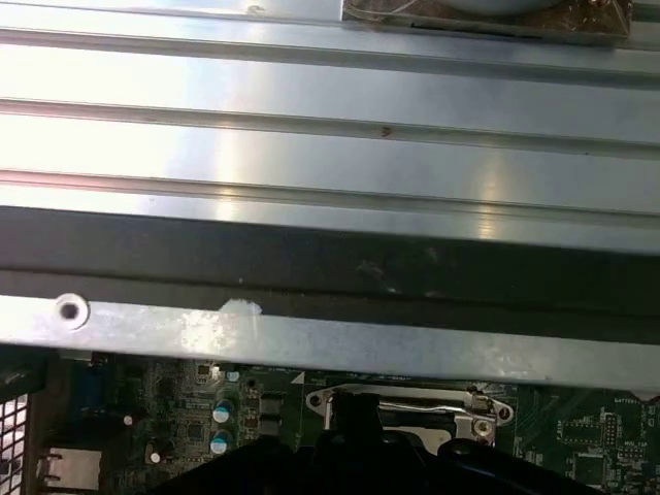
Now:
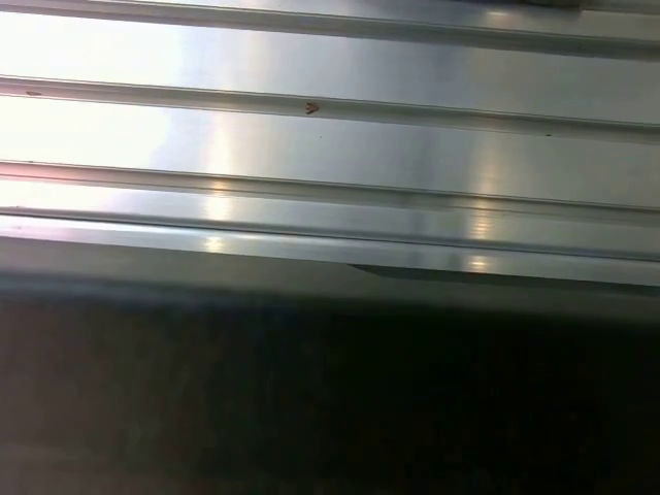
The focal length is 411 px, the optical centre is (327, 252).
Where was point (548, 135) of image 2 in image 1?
[586, 154]
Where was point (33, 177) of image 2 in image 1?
[151, 190]
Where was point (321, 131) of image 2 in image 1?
[397, 151]
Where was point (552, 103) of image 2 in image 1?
[590, 127]
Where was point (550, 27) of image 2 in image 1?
[588, 63]
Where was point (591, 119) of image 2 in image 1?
[623, 140]
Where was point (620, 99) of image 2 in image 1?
[647, 123]
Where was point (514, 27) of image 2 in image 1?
[558, 63]
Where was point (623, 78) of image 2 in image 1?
[650, 106]
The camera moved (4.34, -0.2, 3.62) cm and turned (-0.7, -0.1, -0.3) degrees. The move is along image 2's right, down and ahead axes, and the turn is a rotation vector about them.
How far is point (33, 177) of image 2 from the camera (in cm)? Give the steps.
In image 1: (151, 190)
Lens distortion: small
Corrected for the turn = (151, 190) rotated by (0.7, 0.1, 0.3) degrees = (152, 184)
Shift in x = 152 - 33 = 119 px
Pixels from centre = 152 - 327 = -175 px
Depth = (focal length · move right - pixels from centre · move ahead) / shift = (411 · 4.34 - (-175) · 3.62) / 119 = (1783.74 - (-633.5)) / 119 = 2417.24 / 119 = 20.3 cm
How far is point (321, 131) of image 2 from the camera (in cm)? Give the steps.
In image 1: (397, 151)
Lens distortion: small
Corrected for the turn = (397, 151) rotated by (0.7, 0.1, 0.3) degrees = (398, 146)
Shift in x = 398 - 321 = 77 px
Pixels from centre = 398 - 327 = 71 px
Depth = (focal length · move right - pixels from centre · move ahead) / shift = (411 · 4.34 - 71 · 3.62) / 77 = (1783.74 - 257.02) / 77 = 1526.72 / 77 = 19.8 cm
